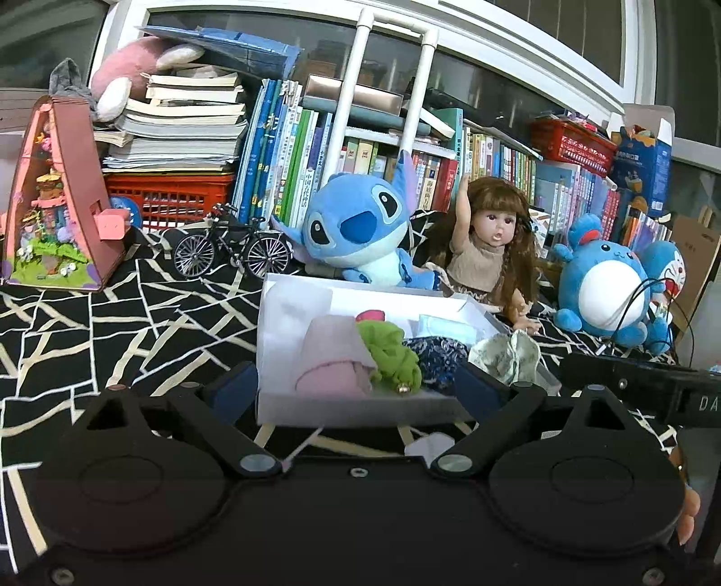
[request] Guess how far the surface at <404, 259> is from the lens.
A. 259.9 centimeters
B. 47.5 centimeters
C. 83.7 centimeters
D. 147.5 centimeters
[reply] B
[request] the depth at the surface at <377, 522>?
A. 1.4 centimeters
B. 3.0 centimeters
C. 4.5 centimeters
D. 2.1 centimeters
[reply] C
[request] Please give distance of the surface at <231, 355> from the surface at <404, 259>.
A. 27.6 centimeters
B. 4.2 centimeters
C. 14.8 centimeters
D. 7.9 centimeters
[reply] A
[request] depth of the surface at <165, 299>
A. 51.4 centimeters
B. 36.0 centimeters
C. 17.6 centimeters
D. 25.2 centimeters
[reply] B
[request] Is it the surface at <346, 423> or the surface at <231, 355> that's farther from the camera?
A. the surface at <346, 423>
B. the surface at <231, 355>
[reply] B
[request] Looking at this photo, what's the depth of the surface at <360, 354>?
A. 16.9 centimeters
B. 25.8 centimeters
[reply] B
